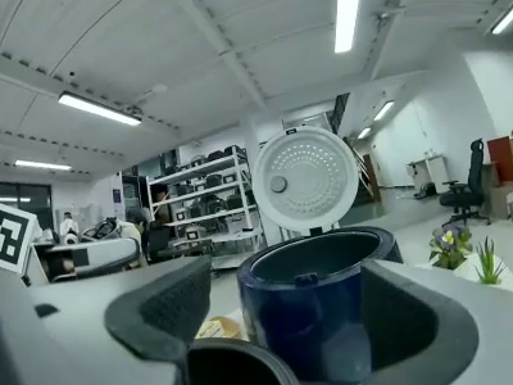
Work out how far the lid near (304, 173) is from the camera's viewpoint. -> 48.3 cm
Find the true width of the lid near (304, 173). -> 26.1 cm
